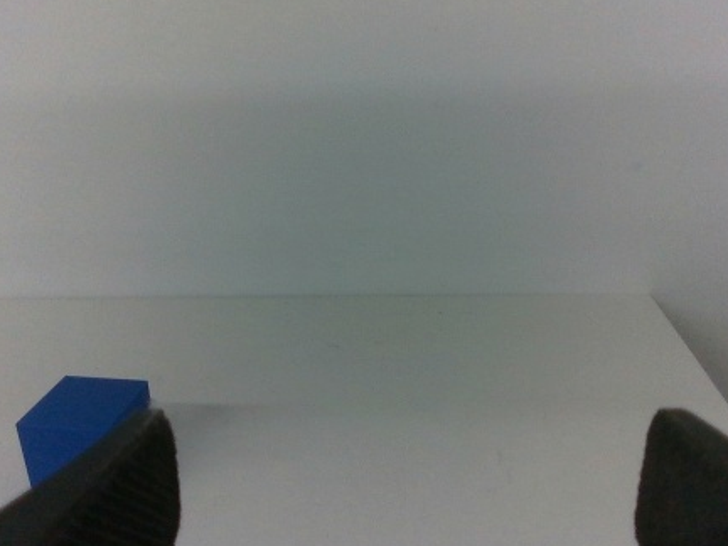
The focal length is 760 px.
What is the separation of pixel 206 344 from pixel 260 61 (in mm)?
224

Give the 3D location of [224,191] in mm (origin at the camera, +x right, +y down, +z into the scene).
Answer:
(-116, -68, 634)

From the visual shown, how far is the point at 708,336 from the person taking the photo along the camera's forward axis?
670 millimetres

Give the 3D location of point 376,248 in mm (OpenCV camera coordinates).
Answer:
(11, -21, 649)

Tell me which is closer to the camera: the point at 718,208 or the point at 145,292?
the point at 718,208

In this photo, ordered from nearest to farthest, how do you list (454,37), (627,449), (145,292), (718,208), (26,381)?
(627,449)
(26,381)
(454,37)
(718,208)
(145,292)

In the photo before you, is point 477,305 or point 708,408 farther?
point 477,305

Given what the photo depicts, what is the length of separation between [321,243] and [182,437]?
9.07 inches

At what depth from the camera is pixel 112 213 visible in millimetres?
645

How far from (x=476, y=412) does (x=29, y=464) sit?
0.867ft

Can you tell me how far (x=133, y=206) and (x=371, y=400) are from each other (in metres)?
0.279

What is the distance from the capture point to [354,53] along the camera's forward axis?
0.587m

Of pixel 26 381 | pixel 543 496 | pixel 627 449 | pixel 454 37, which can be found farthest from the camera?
pixel 454 37

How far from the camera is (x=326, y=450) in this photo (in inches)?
17.99

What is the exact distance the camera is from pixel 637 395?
50.8cm

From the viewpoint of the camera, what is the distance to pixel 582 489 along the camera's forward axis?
1.372 ft

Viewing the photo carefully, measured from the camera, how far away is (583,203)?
2.059 ft

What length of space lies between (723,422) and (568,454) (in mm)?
109

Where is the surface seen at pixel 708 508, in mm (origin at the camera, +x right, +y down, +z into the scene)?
(44, 30, 98)

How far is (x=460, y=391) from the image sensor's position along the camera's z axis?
517 millimetres

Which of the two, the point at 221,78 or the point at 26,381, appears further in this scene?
the point at 221,78

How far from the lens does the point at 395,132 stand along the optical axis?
2.000 feet

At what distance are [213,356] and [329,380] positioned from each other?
97mm
